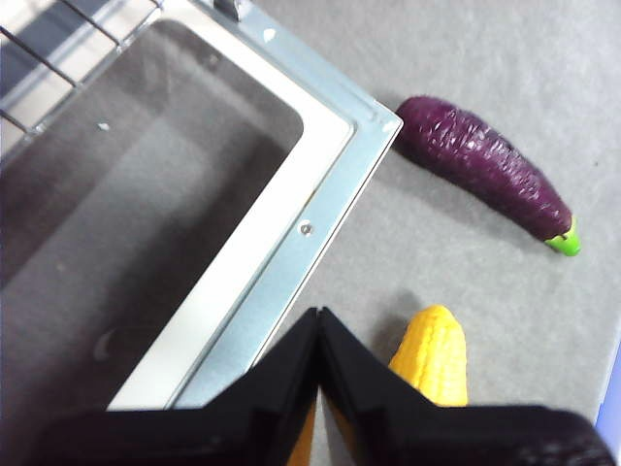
(1) Which is the far one, the eggplant near 483,167 or the point at 330,95?
A: the eggplant near 483,167
B: the point at 330,95
Solution: A
(2) How much distance separates the camera from the oven near 291,263?
A: 8.1 inches
B: 5.5 inches
Solution: A
(3) Judging by depth only, is the point at 144,158 nearer to the viewer than the point at 604,348?
A: No
B: Yes
Solution: B
(4) How far does the camera sit from the point at 418,129?
A: 7.5 inches
B: 16.0 inches
C: 5.1 inches
D: 11.0 inches
Solution: D
